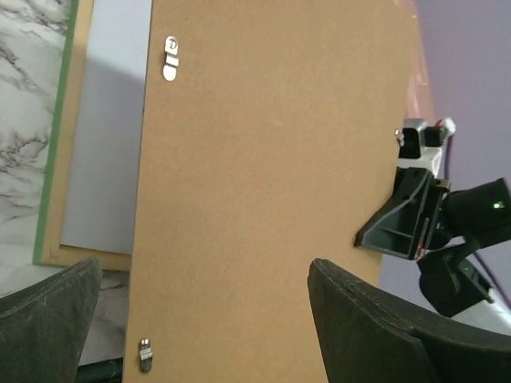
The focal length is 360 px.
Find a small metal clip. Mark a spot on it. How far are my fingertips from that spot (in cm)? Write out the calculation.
Where the fingertips would meet: at (206, 268), depth ≈ 14.9 cm
Small metal clip: at (144, 350), depth ≈ 21.7 cm
Forward = object depth - fingertip depth = 21.7 - 14.9 = 6.8 cm
Right of the fingertips ≈ -4.0 cm
Down from the fingertips ≈ 5.9 cm
Straight-line distance = √(forward² + right² + down²) = √(6.8² + (-4.0)² + 5.9²) = 9.9 cm
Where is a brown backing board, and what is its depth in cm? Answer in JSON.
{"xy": [49, 251], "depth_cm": 32.9}
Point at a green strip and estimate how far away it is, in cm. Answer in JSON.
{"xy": [41, 225], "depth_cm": 33.5}
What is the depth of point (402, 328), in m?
0.077
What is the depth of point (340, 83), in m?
0.297
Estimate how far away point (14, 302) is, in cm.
9.6
